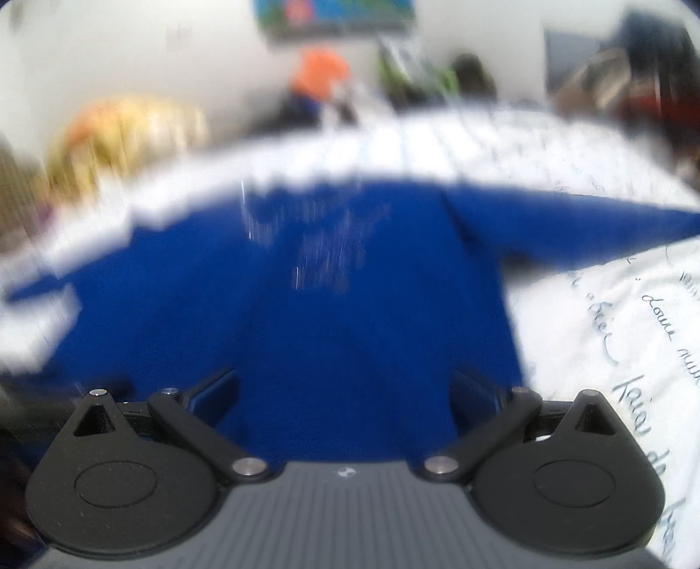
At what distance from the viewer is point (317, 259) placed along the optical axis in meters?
0.253

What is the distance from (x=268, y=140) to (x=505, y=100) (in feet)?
7.604

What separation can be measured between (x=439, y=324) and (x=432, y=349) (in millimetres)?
18

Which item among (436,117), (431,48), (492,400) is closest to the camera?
(492,400)

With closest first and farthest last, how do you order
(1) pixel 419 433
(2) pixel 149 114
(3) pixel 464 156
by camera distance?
(1) pixel 419 433
(3) pixel 464 156
(2) pixel 149 114

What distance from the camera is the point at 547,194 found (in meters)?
0.269

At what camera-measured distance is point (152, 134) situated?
678 millimetres

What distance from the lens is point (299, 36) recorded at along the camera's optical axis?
5.602ft

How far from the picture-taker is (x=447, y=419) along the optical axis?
0.452 feet

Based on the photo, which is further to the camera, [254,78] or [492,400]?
[254,78]

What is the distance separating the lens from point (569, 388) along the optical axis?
0.454 feet

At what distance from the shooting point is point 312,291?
0.223 meters

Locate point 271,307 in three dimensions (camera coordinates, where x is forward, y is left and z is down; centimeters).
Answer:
(21.5, 5.1, 0.9)

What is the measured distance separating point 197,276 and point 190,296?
2.9 centimetres

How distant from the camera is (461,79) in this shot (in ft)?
6.671

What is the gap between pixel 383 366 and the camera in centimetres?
16.6

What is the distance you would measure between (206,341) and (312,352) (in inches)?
2.96

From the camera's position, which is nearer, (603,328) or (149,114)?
(603,328)

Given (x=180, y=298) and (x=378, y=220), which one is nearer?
(x=180, y=298)

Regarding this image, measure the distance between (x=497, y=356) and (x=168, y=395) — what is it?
0.499 feet

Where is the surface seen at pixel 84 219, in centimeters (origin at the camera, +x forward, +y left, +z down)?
(48.8, 53.0, -14.9)

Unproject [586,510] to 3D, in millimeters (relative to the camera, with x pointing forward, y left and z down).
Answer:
(35, -41, 37)

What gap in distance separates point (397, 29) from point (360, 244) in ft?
8.408
